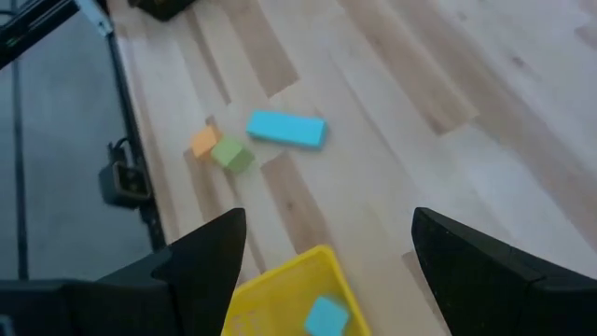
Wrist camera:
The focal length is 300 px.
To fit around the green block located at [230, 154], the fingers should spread 41 mm.
